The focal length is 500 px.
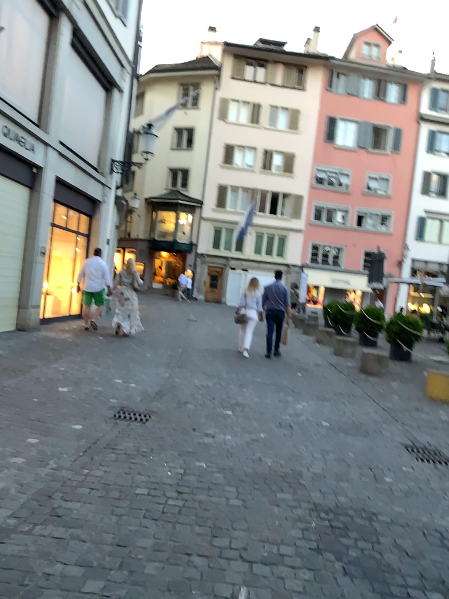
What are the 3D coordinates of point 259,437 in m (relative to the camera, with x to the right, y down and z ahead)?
(0.33, 1.34, 4.59)

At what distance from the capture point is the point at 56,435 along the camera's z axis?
4059mm

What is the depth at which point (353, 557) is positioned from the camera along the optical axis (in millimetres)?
2637

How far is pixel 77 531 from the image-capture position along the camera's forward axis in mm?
2598

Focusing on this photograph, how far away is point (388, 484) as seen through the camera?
152 inches

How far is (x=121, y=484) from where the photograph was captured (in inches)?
127

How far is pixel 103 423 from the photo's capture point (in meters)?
4.52

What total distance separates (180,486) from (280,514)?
2.26 ft

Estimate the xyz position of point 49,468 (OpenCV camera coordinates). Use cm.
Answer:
(-119, 119, 339)

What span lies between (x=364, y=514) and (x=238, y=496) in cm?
82

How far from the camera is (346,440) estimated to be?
16.1 feet

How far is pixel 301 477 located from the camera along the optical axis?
372 cm

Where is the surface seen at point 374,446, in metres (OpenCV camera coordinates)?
(1.48, 1.51, 4.86)

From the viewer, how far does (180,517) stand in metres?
2.85
